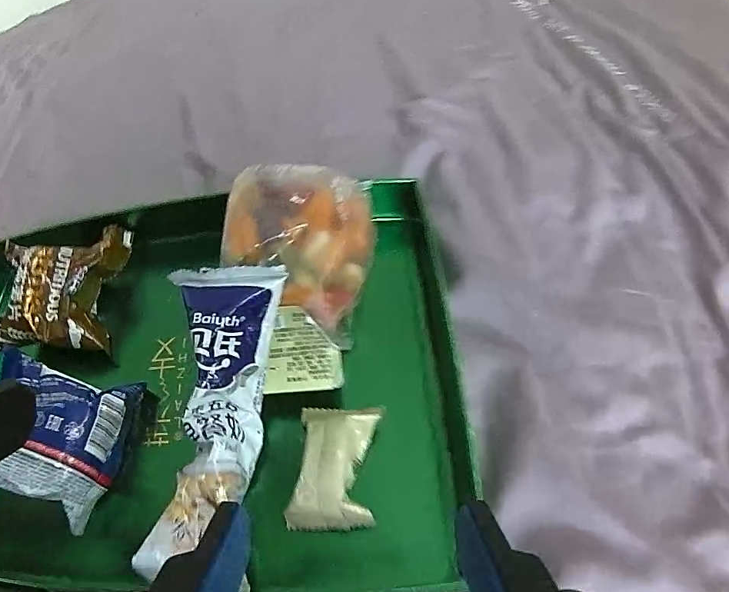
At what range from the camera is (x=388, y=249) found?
10.95 inches

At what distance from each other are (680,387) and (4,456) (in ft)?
0.984

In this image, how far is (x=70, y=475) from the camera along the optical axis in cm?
16.7

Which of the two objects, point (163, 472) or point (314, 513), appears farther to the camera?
point (163, 472)

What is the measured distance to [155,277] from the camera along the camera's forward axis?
10.71 inches

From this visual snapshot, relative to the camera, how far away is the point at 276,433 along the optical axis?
0.212 meters

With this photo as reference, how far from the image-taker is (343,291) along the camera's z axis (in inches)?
8.37

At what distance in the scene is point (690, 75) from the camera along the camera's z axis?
366 millimetres

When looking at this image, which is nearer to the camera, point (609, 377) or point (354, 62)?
point (609, 377)

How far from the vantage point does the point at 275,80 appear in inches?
15.03

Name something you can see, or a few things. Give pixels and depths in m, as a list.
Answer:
- small beige packet (333, 469): 0.186 m
- long white-and-blue packet (216, 405): 0.182 m
- dark blue packet (83, 436): 0.178 m
- green tray (427, 350): 0.240 m
- wrinkled lilac sheet (674, 258): 0.278 m
- brown packet (58, 300): 0.229 m

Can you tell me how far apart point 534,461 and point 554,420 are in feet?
0.078

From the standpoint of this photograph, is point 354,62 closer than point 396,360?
No

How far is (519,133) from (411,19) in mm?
258

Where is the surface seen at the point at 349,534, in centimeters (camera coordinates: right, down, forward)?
(-0.6, 10.2, 18.5)

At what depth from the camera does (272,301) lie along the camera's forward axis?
0.629ft

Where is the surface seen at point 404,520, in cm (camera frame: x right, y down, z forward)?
(1.8, 9.7, 18.9)

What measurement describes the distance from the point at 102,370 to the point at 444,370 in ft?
0.610
